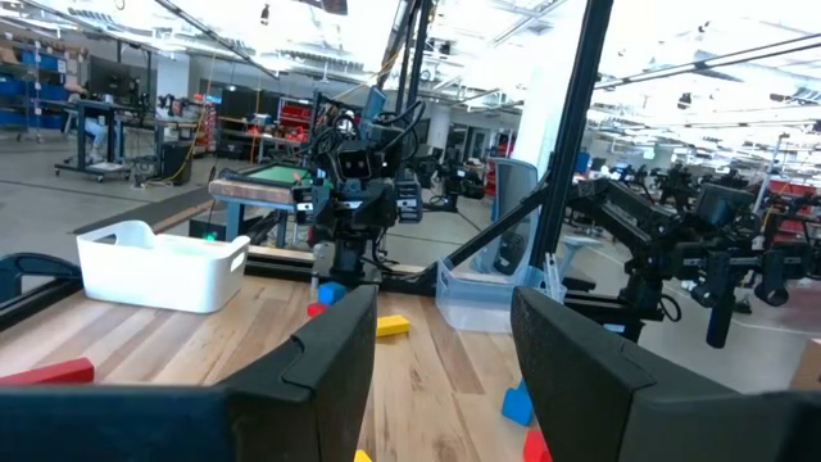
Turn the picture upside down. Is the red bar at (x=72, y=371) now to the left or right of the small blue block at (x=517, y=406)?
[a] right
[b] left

a

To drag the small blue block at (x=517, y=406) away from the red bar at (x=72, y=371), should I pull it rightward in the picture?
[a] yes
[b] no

a

